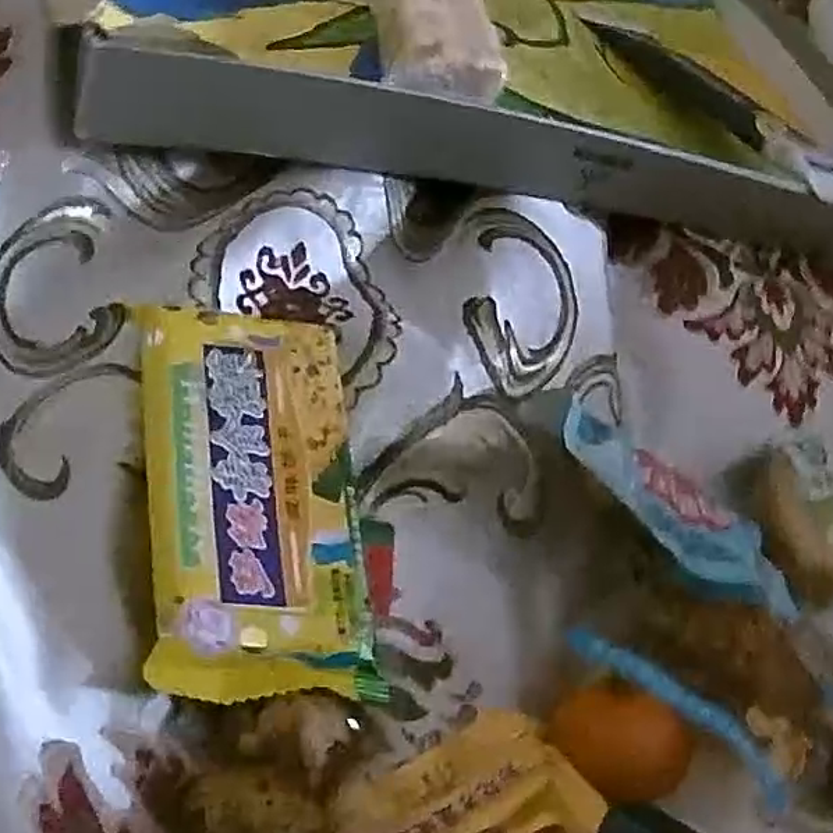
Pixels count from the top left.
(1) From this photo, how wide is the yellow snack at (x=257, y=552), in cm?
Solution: 4.9 cm
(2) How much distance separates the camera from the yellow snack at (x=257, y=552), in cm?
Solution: The yellow snack at (x=257, y=552) sits about 23.7 cm away.
